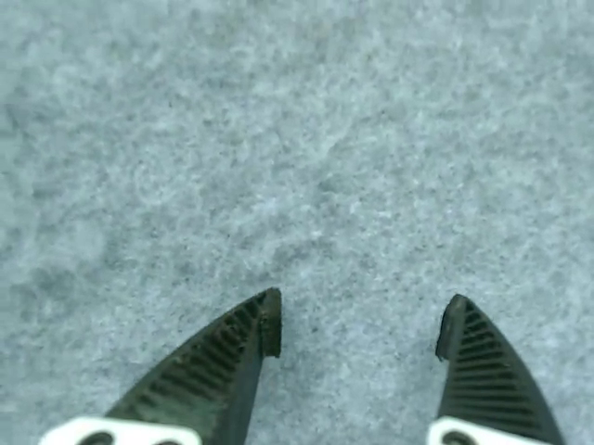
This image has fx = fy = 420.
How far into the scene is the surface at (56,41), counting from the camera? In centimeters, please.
11.8 centimeters.
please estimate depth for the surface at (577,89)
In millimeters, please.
Looks like 128 millimeters.
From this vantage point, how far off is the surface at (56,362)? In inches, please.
Roughly 4.7 inches from the viewpoint.
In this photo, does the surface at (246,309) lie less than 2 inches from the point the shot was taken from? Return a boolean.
False
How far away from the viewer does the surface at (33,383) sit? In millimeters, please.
Its depth is about 119 millimeters.
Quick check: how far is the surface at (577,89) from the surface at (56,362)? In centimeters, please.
I'd say 17.4 centimeters.
